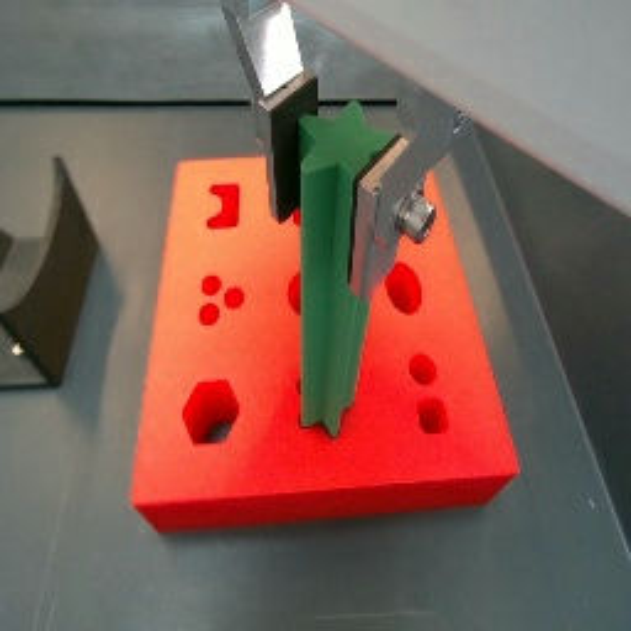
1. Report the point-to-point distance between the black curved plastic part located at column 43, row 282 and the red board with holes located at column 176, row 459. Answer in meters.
0.151
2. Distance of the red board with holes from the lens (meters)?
0.227
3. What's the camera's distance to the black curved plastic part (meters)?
0.279
